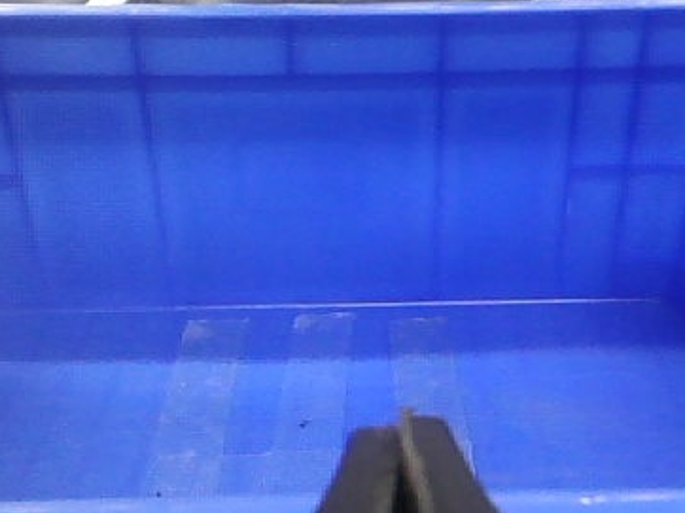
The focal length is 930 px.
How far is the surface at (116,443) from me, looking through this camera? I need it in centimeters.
41.5 centimeters

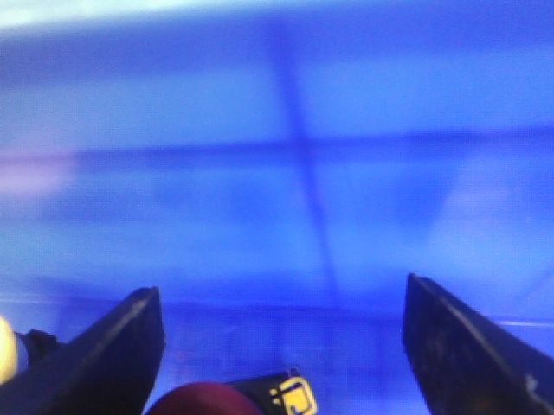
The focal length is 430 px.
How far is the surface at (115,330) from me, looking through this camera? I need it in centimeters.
8.9 centimeters

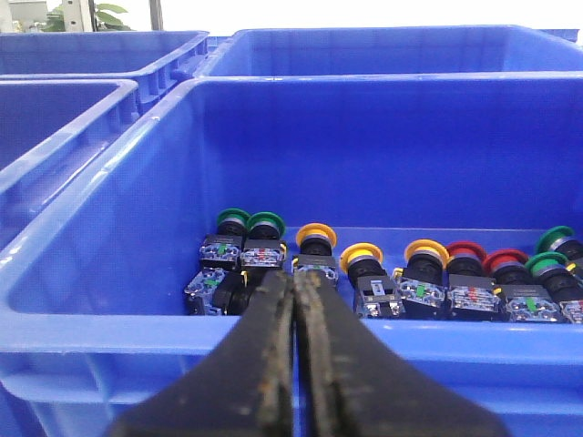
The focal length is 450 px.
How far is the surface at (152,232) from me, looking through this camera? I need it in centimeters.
29.7 centimeters

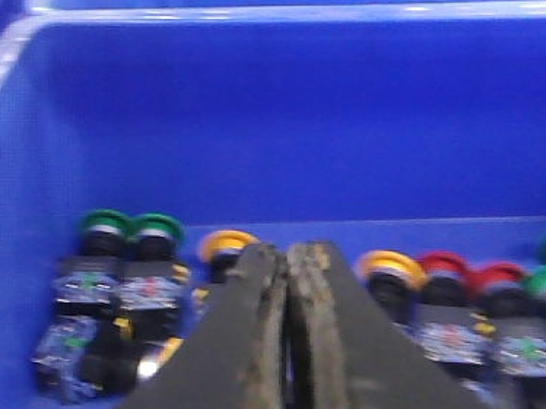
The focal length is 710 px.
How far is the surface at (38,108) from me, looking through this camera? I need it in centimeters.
41.6 centimeters

